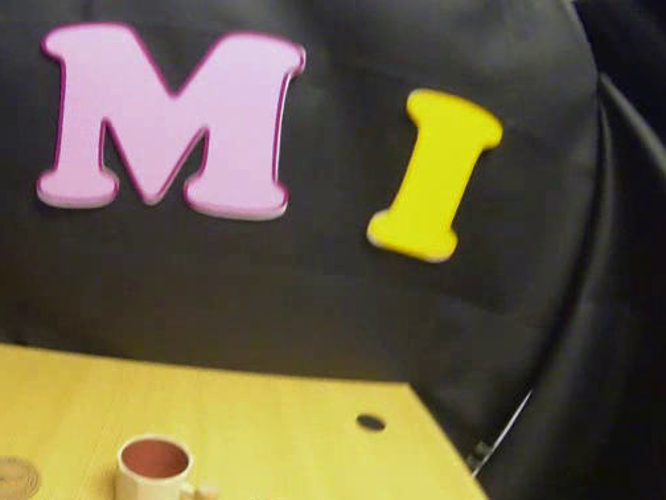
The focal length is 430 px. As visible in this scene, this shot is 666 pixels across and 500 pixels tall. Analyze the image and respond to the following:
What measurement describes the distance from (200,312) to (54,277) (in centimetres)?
24.0

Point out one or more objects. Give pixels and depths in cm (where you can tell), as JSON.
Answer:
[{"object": "coaster", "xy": [3, 480], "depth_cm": 29.3}, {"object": "beige cup", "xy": [157, 480]}]

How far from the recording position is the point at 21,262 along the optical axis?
1.687ft

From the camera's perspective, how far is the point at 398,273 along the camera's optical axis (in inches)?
27.58

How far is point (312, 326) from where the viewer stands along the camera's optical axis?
27.42 inches

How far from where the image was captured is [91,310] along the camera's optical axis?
0.58m

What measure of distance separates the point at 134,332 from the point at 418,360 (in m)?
0.52

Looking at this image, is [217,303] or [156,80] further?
[217,303]

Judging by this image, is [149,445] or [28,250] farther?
[28,250]

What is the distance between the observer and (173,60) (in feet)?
1.61

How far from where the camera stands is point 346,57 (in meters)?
0.56

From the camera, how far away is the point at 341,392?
71.6cm

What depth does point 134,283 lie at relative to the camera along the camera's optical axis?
58.3 cm

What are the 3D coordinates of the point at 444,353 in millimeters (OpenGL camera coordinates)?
(229, -207, -791)

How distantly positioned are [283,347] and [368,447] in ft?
0.79

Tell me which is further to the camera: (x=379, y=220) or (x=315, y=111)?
(x=379, y=220)

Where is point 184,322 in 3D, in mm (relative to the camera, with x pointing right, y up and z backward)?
(-233, -129, -632)

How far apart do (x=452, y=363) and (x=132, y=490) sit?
0.66m
